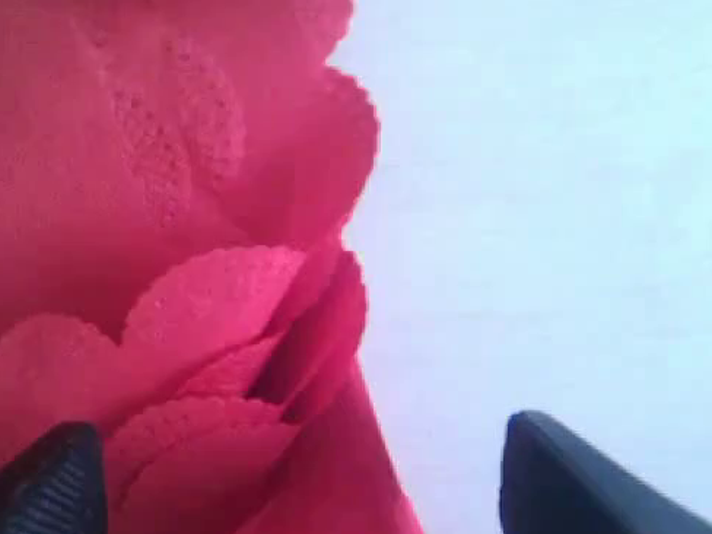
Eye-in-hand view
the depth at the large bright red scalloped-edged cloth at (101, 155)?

about 6 inches

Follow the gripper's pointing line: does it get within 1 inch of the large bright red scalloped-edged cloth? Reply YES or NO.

NO

